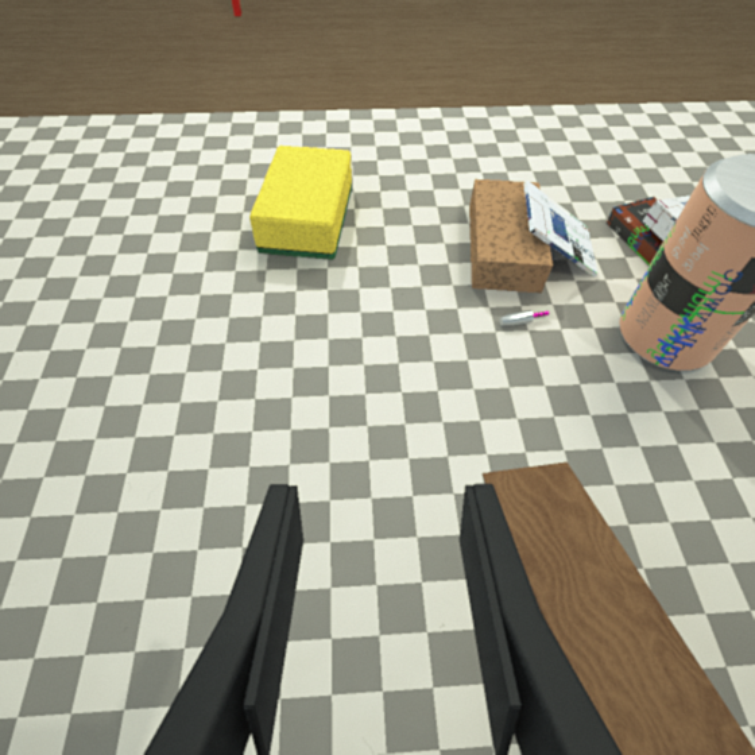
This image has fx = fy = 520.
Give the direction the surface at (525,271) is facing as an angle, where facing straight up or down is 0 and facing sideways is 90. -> 90 deg.
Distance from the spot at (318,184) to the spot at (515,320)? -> 7.3 inches.
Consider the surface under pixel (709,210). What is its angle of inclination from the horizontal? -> 90 deg.
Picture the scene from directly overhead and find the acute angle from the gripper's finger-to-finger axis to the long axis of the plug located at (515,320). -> 13 deg.
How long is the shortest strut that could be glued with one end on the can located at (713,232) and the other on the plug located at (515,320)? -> 1.9 inches.
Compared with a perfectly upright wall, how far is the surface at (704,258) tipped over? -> 0 deg.
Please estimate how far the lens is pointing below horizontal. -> 55 deg.
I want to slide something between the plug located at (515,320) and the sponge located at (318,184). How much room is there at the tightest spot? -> 5.4 inches.
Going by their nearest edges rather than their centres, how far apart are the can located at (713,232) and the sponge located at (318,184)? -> 8.5 inches.
